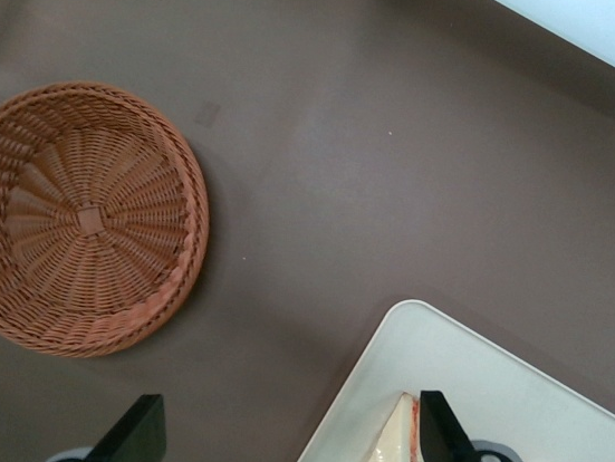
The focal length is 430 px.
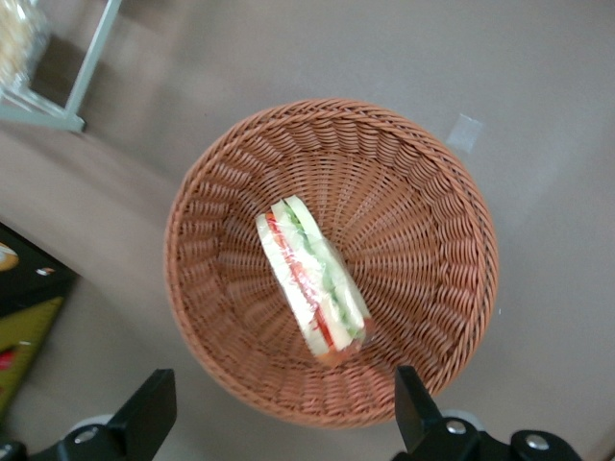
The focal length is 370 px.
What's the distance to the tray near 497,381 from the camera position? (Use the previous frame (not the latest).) roughly 48.2 centimetres
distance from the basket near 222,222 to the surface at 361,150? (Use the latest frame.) roughly 15.4 centimetres
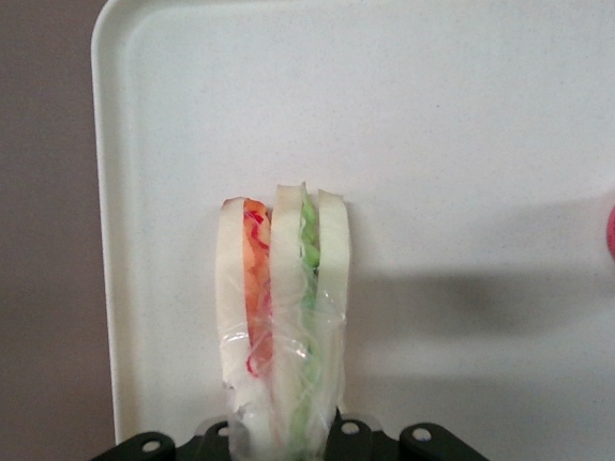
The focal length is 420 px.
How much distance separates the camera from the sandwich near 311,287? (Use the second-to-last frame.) roughly 28.6 centimetres
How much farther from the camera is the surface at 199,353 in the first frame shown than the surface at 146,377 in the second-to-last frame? 8.4 centimetres
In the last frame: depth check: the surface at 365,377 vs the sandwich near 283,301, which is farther the surface at 365,377
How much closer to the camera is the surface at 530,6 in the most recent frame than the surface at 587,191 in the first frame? 30.6 centimetres
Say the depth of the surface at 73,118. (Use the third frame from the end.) roughly 50.5 centimetres
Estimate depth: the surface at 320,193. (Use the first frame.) roughly 50.6 centimetres
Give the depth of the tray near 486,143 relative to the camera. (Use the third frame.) roughly 18.4 centimetres
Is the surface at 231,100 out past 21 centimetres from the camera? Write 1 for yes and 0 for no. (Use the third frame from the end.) 1
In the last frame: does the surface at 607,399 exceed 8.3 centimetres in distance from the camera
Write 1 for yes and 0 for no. 1
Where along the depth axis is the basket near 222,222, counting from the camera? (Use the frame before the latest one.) roughly 37.5 centimetres
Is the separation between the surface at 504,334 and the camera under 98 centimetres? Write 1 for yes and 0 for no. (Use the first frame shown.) 1
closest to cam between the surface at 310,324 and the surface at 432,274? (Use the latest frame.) the surface at 310,324
